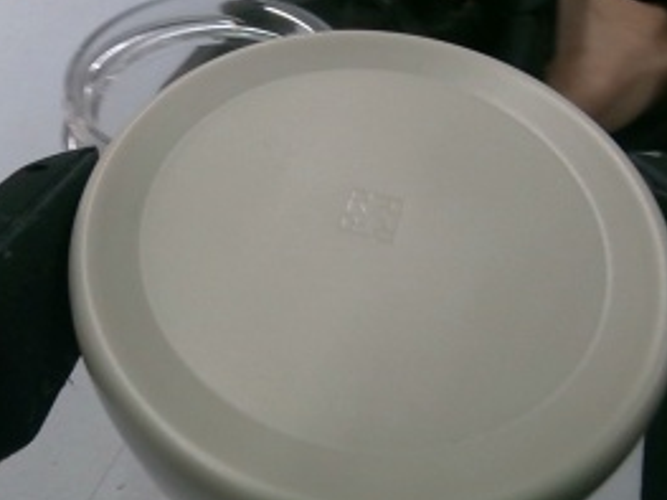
How far away does point (323, 102) sit from the point where this was shot? A rough figure will do.
Answer: 3 inches or so.
camera to point (308, 250) distance pls
A rough figure will do.
Answer: The depth is 3 inches.
Guess how far point (386, 191) is from the lens. A rough figure will do.
Answer: I'd estimate 3 inches.
Between point (308, 250) and point (128, 265), how far is it? A rough figure will do.
Answer: 1 inch or so.
Say the depth of point (604, 211). A rough figure will do.
Answer: 3 inches.
Guess how far point (587, 272) is from the lens. A rough figure will do.
Answer: Maybe 3 inches.
what depth is point (348, 140) at
A rough figure will do.
Answer: Close to 3 inches.
